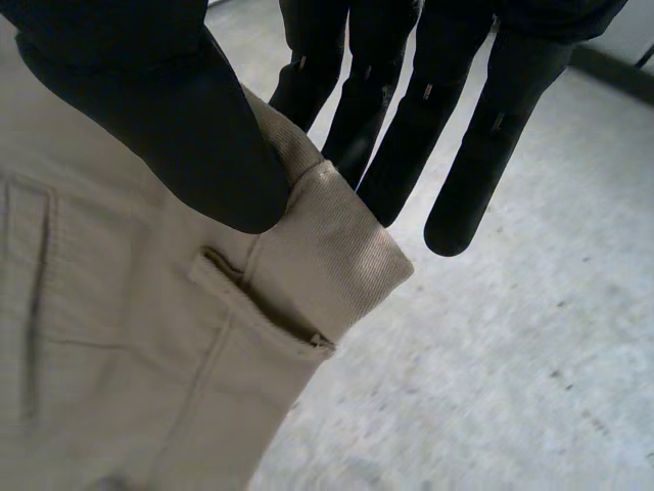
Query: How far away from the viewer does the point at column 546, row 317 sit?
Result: 644 millimeters
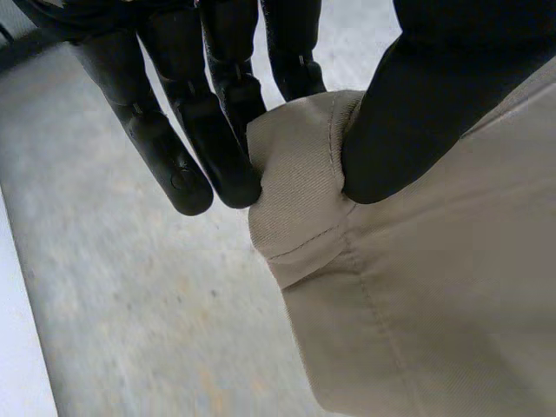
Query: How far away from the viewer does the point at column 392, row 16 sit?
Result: 883 millimeters
